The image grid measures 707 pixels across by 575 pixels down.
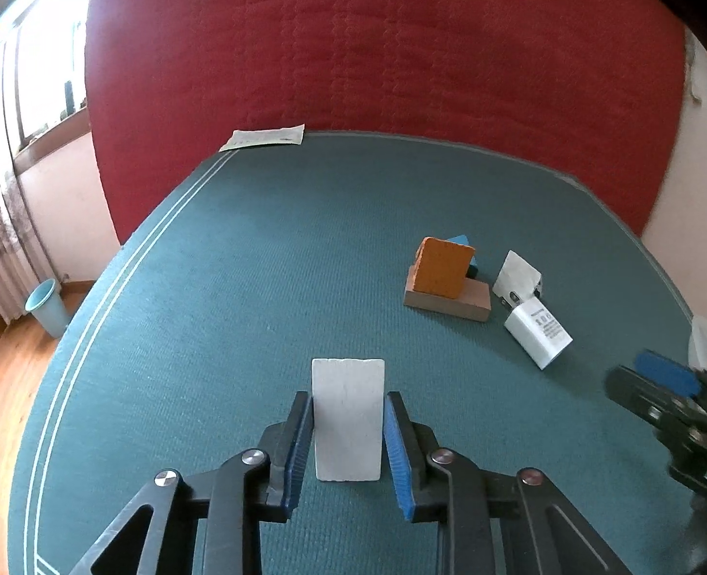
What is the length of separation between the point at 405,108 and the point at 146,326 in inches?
23.15

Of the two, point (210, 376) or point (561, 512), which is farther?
point (210, 376)

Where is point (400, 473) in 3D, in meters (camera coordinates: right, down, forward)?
(0.014, 0.056, 0.077)

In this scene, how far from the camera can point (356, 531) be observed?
0.352ft

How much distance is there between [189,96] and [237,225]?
1.551 feet

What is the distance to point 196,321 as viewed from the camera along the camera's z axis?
0.201 meters

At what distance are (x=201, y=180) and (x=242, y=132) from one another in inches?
8.44

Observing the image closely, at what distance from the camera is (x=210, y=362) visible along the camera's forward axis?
0.577ft

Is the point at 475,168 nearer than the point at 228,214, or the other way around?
the point at 228,214

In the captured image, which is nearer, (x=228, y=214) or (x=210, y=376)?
(x=210, y=376)

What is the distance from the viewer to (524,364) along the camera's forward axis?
18.4 centimetres

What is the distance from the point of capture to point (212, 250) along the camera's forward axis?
265 millimetres

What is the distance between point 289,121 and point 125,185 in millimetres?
495

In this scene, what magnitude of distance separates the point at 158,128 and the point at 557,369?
2.735ft

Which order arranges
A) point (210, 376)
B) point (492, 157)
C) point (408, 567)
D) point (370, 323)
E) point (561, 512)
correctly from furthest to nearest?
point (492, 157) > point (370, 323) > point (210, 376) > point (408, 567) > point (561, 512)

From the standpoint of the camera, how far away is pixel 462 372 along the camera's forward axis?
0.178 metres

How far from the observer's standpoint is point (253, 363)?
177mm

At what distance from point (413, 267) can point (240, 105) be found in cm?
54.9

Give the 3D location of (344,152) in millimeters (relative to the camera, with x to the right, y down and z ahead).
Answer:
(-16, -232, 472)

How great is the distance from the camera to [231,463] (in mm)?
68

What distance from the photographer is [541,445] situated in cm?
13.9

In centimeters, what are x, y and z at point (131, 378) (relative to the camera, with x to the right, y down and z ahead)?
(-15.7, 5.9, 16.0)

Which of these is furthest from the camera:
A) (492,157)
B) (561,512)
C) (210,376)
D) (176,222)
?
(492,157)
